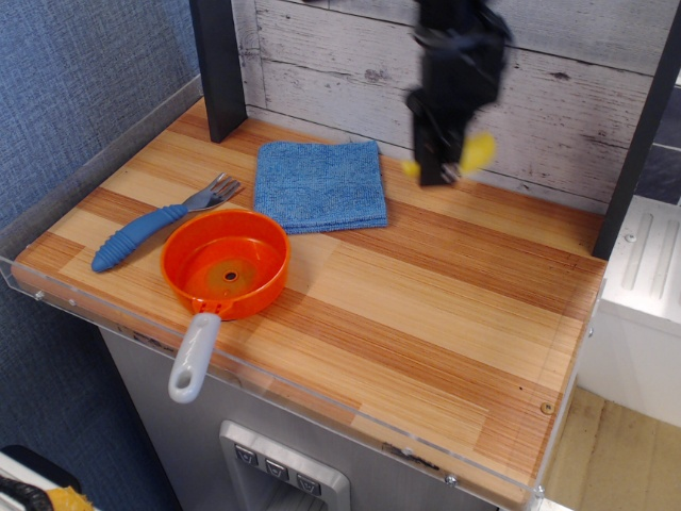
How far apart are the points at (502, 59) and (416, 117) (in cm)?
7.9
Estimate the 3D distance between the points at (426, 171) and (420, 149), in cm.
1.6
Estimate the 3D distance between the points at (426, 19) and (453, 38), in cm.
2.0
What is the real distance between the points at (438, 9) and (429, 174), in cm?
11.3
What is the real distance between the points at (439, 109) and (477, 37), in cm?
4.8
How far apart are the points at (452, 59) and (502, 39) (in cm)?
3.1
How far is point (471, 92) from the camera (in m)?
0.405
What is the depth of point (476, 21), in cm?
38.8
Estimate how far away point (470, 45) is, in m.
0.382
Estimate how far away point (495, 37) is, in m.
0.379
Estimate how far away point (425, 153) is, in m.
0.421
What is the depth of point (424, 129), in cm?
41.7
